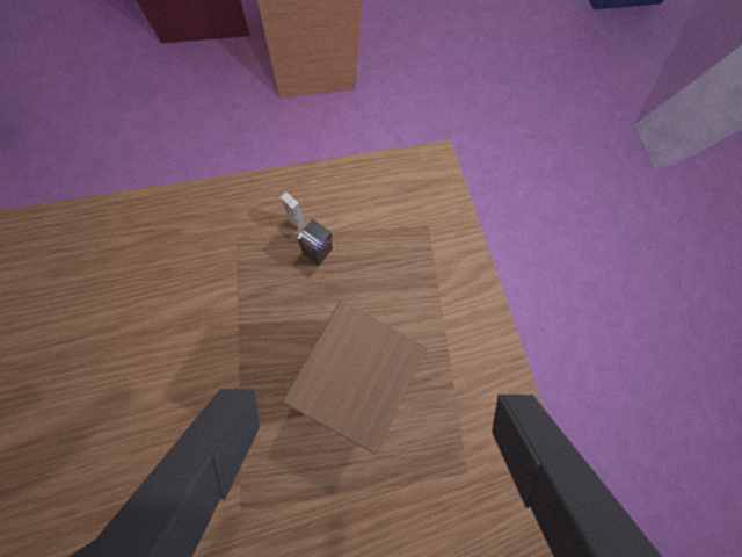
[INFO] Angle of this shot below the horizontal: 76 deg
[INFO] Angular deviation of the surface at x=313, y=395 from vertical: 90 deg
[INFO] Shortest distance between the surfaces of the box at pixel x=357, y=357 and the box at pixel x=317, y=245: 7 centimetres
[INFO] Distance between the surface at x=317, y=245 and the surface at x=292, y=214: 6 centimetres
